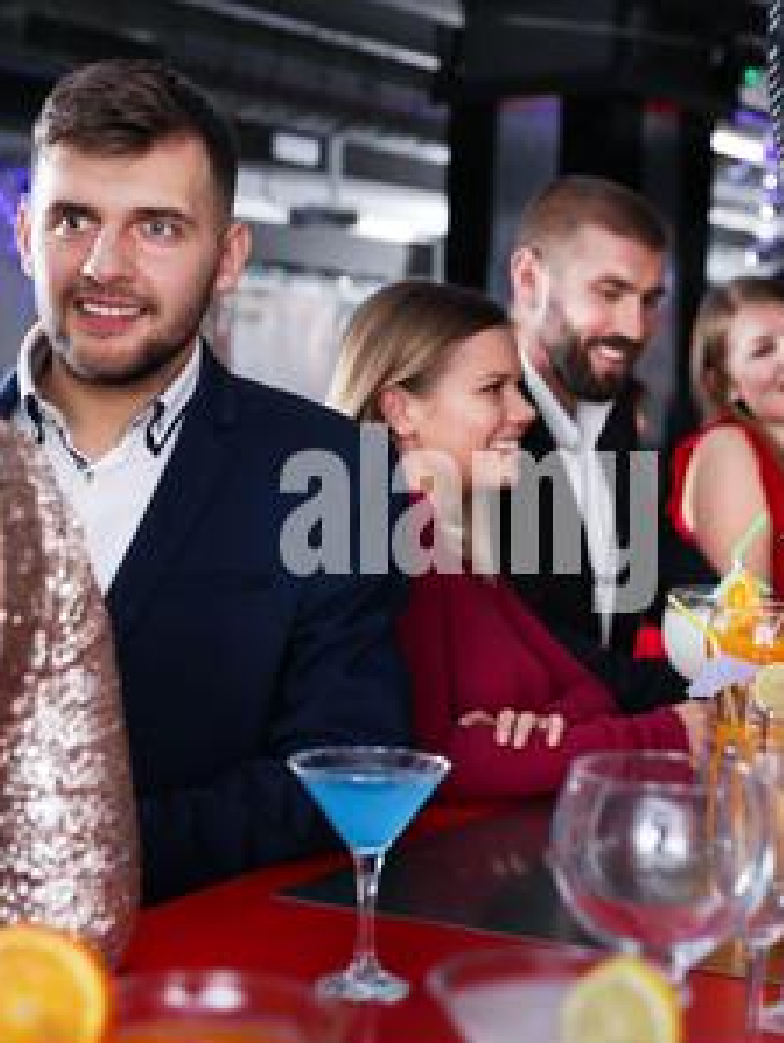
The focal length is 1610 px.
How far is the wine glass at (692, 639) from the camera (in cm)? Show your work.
Endpoints: (696, 586), (686, 681)
True size ≈ 15.4 cm
Apparent size = √((696 − 686)² + (681 − 586)²) = 96 px
Depth = focal length × true size ÷ apparent size = 1610 × 15.4 ÷ 96 = 258.3 cm
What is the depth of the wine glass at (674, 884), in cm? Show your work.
Endpoints: (682, 753), (682, 989)
True size ≈ 17.2 cm
Apparent size = 989 − 753 = 236 px
Depth = focal length × true size ÷ apparent size = 1610 × 17.2 ÷ 236 = 117.3 cm
